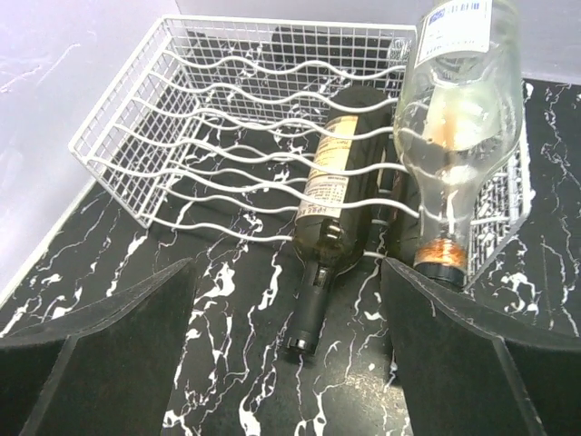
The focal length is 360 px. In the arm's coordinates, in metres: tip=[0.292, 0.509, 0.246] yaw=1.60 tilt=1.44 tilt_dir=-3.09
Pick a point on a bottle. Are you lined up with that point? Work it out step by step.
Bottle: pixel (458, 113)
Spot straight below the gripper: (320, 369)
Offset right in the picture ≈ 0.113 m
Offset up in the picture ≈ 0.132 m
Picture right, in the arm's axes = (cos(yaw), sin(yaw)) = (cos(1.60), sin(1.60)) = (-0.029, 1.000)
Picture up, in the arm's axes = (-sin(yaw), cos(yaw)) = (-1.000, -0.029)
Move = offset right × picture right + offset up × picture up = 0.113 × (-0.029, 1.000) + 0.132 × (-1.000, -0.029) = (-0.135, 0.109) m
Target = tip + move = (0.292, 0.509) + (-0.135, 0.109) = (0.157, 0.618) m
Length of the move = √((-0.135)² + 0.109²) = 0.174 m
Lined up (within 0.02 m)? 0.174 ≥ 0.02, so no
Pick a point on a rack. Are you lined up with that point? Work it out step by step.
Rack: pixel (174, 133)
Spot straight below the gripper: (320, 369)
Offset right in the picture ≈ -0.197 m
Offset up in the picture ≈ 0.321 m
Picture right, in the arm's axes = (cos(yaw), sin(yaw)) = (cos(1.60), sin(1.60)) = (-0.029, 1.000)
Picture up, in the arm's axes = (-sin(yaw), cos(yaw)) = (-1.000, -0.029)
Move = offset right × picture right + offset up × picture up = -0.197 × (-0.029, 1.000) + 0.321 × (-1.000, -0.029) = (-0.315, -0.206) m
Target = tip + move = (0.292, 0.509) + (-0.315, -0.206) = (-0.023, 0.303) m
Length of the move = √((-0.315)² + (-0.206)²) = 0.376 m
Lined up (within 0.02 m)? 0.376 ≥ 0.02, so no
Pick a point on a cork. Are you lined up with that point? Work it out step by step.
Cork: pixel (442, 252)
Spot straight below the gripper: (320, 369)
Offset right in the picture ≈ 0.084 m
Offset up in the picture ≈ 0.036 m
Picture right, in the arm's axes = (cos(yaw), sin(yaw)) = (cos(1.60), sin(1.60)) = (-0.029, 1.000)
Picture up, in the arm's axes = (-sin(yaw), cos(yaw)) = (-1.000, -0.029)
Move = offset right × picture right + offset up × picture up = 0.084 × (-0.029, 1.000) + 0.036 × (-1.000, -0.029) = (-0.038, 0.083) m
Target = tip + move = (0.292, 0.509) + (-0.038, 0.083) = (0.254, 0.592) m
Length of the move = √((-0.038)² + 0.083²) = 0.091 m
Lined up (within 0.02 m)? 0.091 ≥ 0.02, so no
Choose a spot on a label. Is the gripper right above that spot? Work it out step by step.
Label: pixel (457, 26)
Spot straight below the gripper: (320, 369)
Offset right in the picture ≈ 0.123 m
Offset up in the picture ≈ 0.200 m
Picture right, in the arm's axes = (cos(yaw), sin(yaw)) = (cos(1.60), sin(1.60)) = (-0.029, 1.000)
Picture up, in the arm's axes = (-sin(yaw), cos(yaw)) = (-1.000, -0.029)
Move = offset right × picture right + offset up × picture up = 0.123 × (-0.029, 1.000) + 0.200 × (-1.000, -0.029) = (-0.204, 0.117) m
Target = tip + move = (0.292, 0.509) + (-0.204, 0.117) = (0.088, 0.626) m
Length of the move = √((-0.204)² + 0.117²) = 0.235 m
Lined up (within 0.02 m)? 0.235 ≥ 0.02, so no
